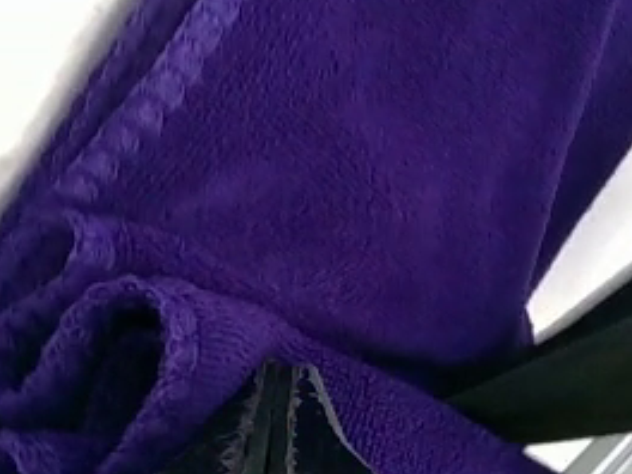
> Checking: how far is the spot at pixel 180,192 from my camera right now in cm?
13.1 centimetres
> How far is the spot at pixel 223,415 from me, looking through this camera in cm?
11.9 centimetres
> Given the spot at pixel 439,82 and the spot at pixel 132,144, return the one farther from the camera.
The spot at pixel 439,82
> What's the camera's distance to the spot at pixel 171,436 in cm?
11.2 centimetres
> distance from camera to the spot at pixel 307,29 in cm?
13.5 centimetres
